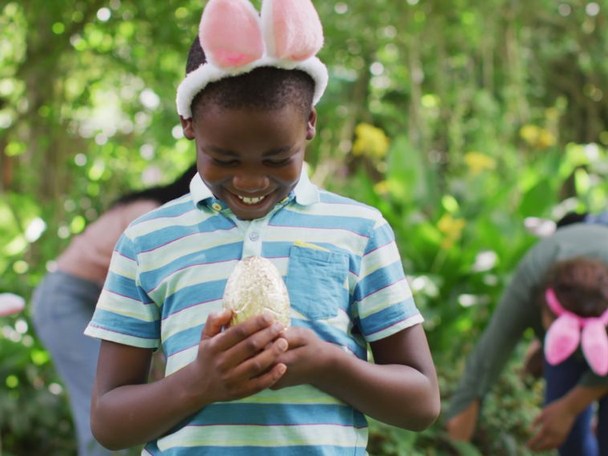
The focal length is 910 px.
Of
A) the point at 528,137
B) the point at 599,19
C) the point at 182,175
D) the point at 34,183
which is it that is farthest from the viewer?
the point at 599,19

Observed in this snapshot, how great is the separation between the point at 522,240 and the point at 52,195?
3.28 meters

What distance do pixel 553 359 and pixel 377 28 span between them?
3.92 m

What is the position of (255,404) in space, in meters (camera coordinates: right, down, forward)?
(-0.08, 0.28, 1.43)

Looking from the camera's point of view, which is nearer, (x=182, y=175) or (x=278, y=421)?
(x=278, y=421)

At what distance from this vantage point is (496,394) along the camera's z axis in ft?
15.0

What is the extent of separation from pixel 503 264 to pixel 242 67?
4.31 m

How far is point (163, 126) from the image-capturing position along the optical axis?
212 inches

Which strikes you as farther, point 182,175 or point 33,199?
point 33,199

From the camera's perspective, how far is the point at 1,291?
5.13 meters

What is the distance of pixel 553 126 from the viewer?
10.6m

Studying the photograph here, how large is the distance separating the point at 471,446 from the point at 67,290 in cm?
193

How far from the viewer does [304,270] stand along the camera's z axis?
1461 mm

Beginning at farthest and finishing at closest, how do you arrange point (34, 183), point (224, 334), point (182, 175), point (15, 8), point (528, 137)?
point (528, 137), point (34, 183), point (15, 8), point (182, 175), point (224, 334)

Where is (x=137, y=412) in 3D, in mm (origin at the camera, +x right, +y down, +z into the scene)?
(-264, 292, 1435)

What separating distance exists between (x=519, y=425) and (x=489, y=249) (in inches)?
54.4

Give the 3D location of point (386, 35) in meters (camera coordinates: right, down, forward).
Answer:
(0.65, -1.53, 7.30)

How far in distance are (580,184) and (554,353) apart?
3837mm

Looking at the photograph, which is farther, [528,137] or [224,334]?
[528,137]

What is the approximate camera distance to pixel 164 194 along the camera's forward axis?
3120mm

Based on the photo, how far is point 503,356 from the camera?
12.6ft

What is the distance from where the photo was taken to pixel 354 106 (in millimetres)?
8660

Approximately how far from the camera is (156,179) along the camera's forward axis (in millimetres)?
5553
